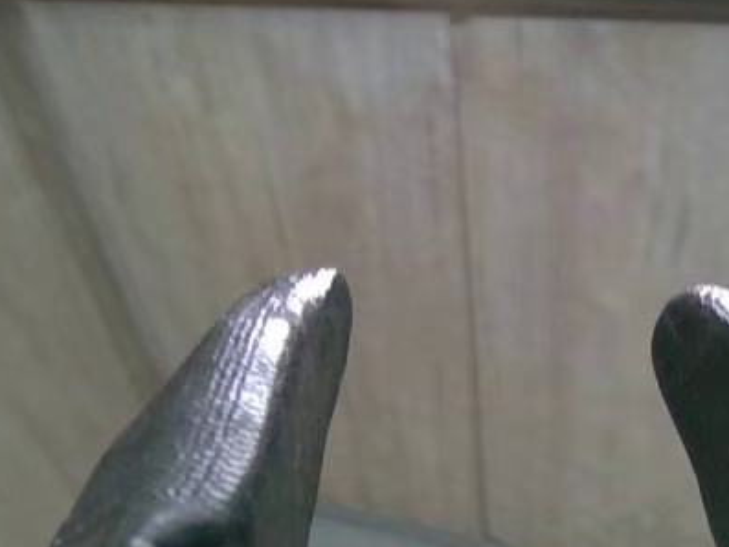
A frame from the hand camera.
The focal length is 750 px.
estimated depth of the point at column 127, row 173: 730 millimetres
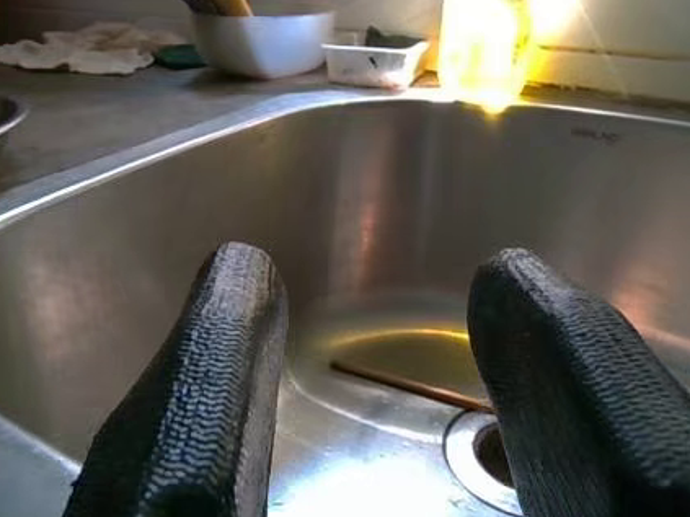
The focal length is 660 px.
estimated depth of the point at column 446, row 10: 510 millimetres
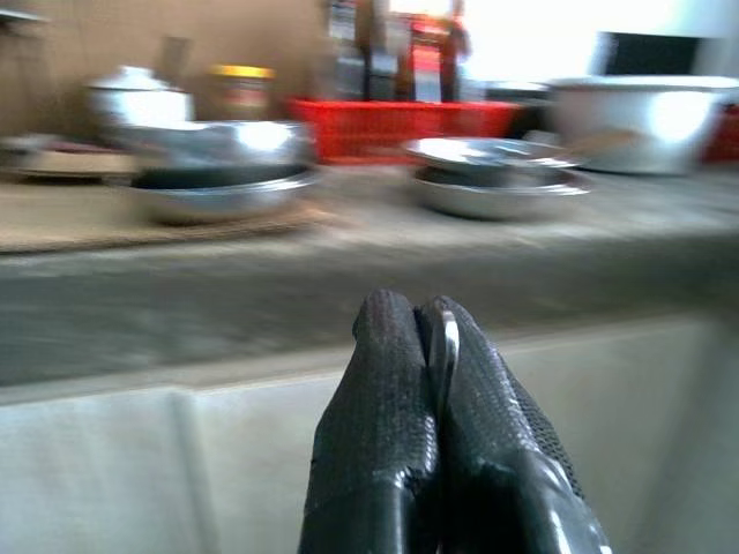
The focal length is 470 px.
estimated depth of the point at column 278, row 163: 345 millimetres
